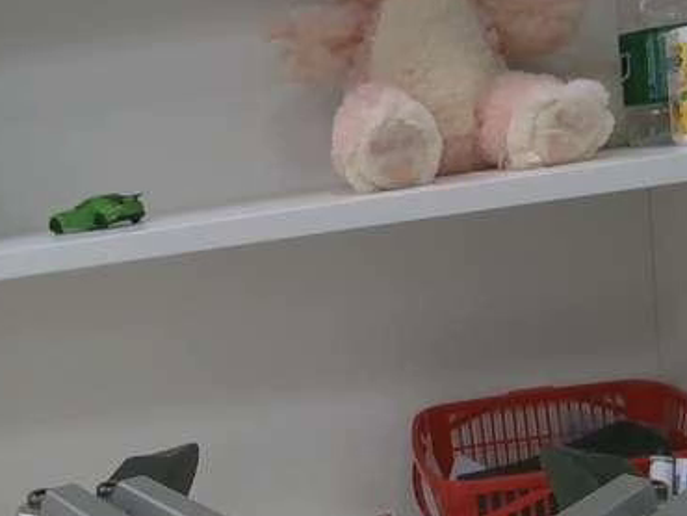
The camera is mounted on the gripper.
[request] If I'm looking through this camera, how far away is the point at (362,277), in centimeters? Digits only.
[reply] 71.5
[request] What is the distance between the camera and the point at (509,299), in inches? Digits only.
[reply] 28.2
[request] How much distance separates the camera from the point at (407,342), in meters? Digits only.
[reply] 0.725
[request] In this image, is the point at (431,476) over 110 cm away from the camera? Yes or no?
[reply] No.
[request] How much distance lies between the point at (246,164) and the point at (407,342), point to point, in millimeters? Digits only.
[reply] 235
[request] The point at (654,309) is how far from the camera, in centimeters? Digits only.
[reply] 71.8
